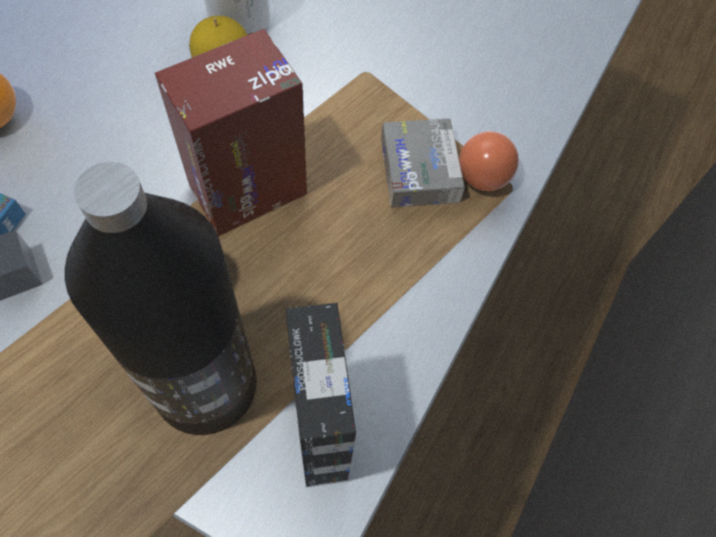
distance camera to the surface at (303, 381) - 44.8 centimetres
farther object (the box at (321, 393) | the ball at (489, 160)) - the ball
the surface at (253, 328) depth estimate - 64.2 centimetres
